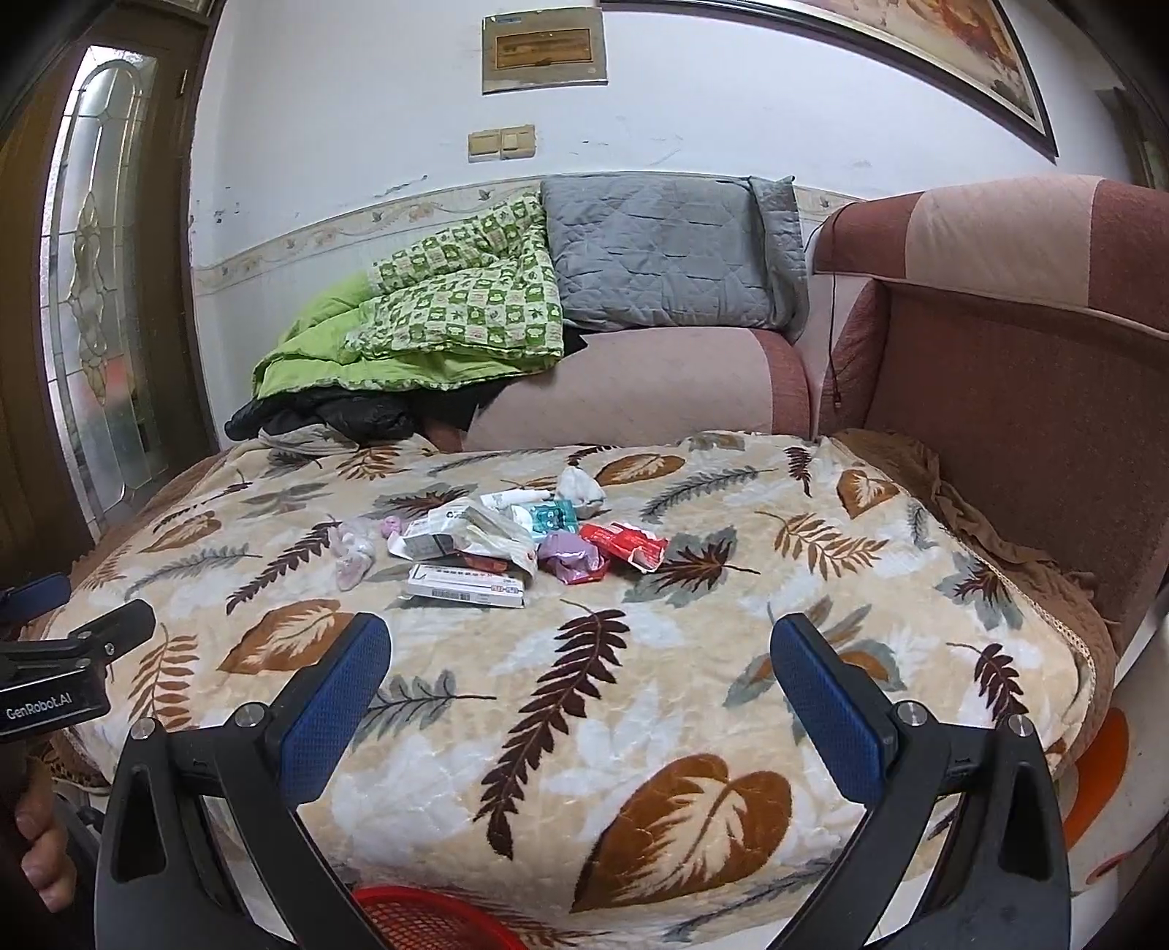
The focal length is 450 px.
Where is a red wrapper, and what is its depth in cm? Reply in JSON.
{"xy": [627, 542], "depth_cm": 45.1}
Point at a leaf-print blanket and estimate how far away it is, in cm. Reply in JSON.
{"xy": [594, 763], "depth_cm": 25.6}
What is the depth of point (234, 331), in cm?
105.3
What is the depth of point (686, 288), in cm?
88.2
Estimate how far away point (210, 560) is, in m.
0.454
